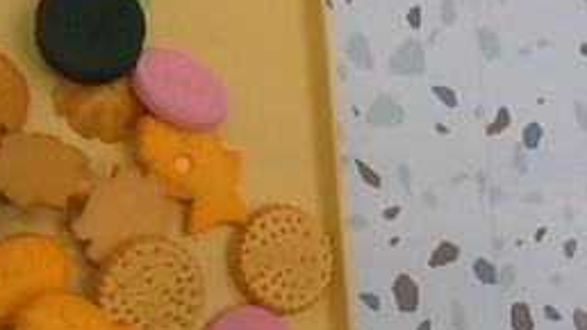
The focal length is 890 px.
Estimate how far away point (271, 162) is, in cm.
41.0
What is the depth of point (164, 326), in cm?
37.0
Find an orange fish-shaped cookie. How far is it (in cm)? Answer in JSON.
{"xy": [26, 267], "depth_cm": 34.6}
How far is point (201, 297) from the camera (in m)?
0.374
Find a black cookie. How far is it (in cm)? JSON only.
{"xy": [87, 19], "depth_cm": 36.1}
